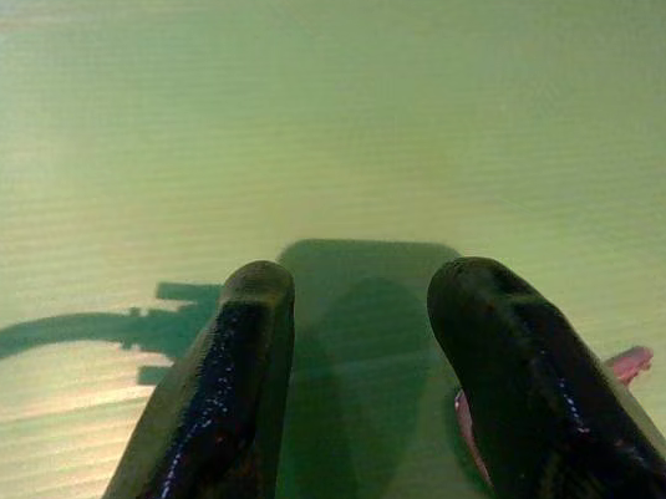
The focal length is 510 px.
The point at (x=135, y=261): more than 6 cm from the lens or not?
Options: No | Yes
Yes
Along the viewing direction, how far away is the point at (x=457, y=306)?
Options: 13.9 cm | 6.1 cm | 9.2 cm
9.2 cm
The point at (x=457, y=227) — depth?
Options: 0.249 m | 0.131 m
0.131 m
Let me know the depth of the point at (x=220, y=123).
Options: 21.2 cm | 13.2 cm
13.2 cm
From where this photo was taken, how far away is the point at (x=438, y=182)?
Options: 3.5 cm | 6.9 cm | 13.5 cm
13.5 cm
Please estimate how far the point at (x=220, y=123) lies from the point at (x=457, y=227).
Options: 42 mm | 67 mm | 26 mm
67 mm
